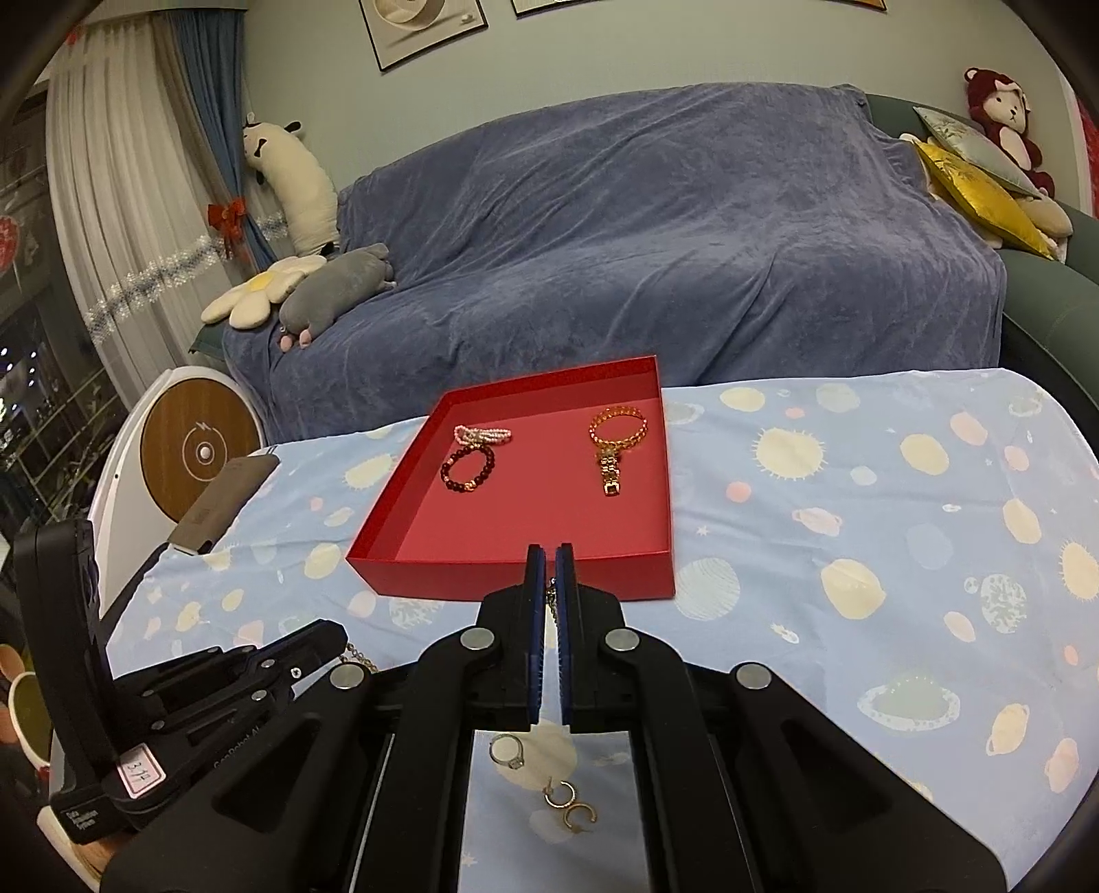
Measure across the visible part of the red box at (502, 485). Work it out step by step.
Physical size ≈ 25.1 cm
Opposite edges: (381, 493), (667, 476)
Apparent size = √((667 - 381)² + (493 - 476)²) = 287 px
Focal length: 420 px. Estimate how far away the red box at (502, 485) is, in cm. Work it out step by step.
Depth = focal length × physical size / apparent size = 420 × 25.1 / 287 = 36.7 cm
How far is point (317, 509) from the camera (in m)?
0.44
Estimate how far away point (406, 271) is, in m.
1.35
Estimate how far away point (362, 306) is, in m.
1.19
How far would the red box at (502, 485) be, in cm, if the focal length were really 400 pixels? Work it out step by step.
Depth = focal length × physical size / apparent size = 400 × 25.1 / 287 = 35.0 cm
